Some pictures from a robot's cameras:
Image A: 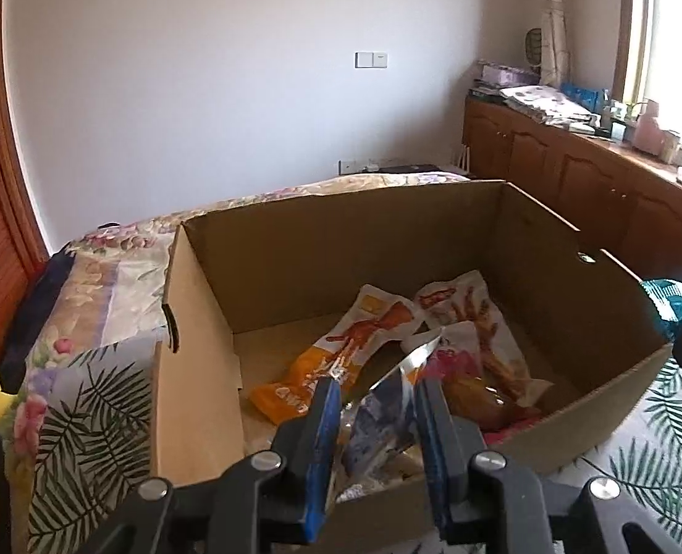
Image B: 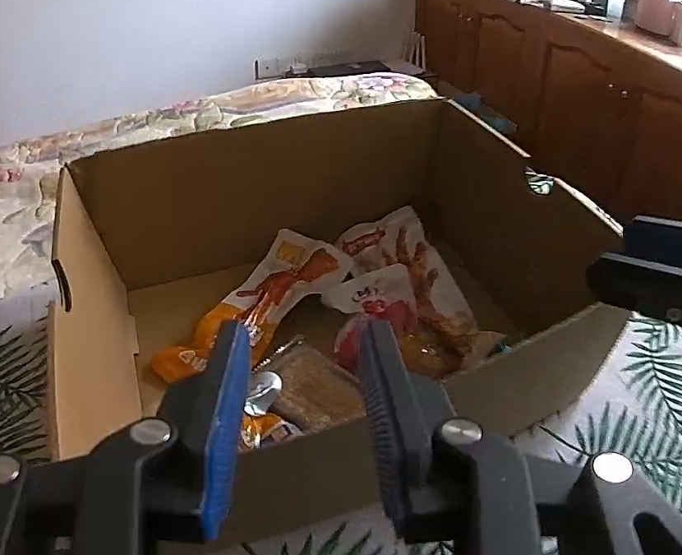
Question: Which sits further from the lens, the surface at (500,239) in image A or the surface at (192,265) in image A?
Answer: The surface at (500,239) in image A is the more distant one.

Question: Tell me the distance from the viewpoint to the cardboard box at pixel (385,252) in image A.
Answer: I'd say 350 mm.

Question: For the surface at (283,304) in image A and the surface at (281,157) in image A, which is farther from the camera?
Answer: Farther: the surface at (281,157) in image A

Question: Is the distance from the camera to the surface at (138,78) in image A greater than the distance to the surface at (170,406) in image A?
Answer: Yes.

